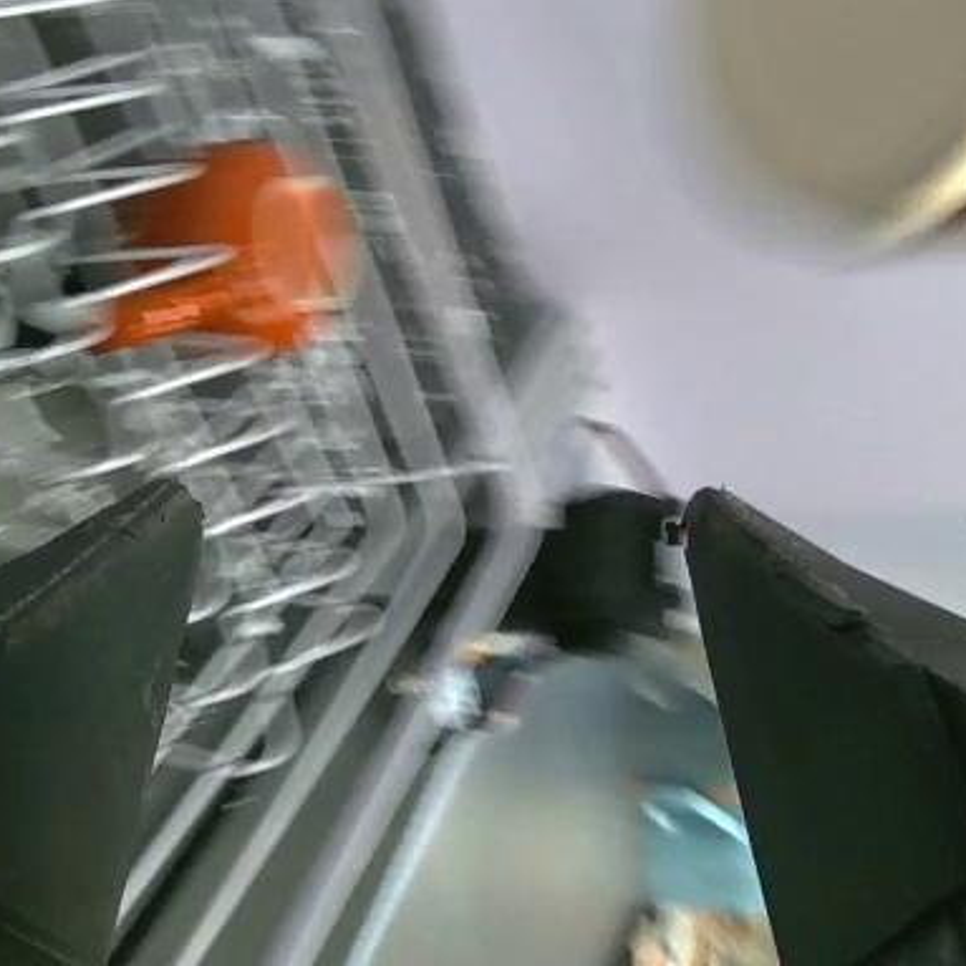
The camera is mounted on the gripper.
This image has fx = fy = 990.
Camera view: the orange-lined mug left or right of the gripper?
Easy: left.
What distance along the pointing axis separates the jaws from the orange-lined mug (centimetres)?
Approximately 17.9 centimetres.
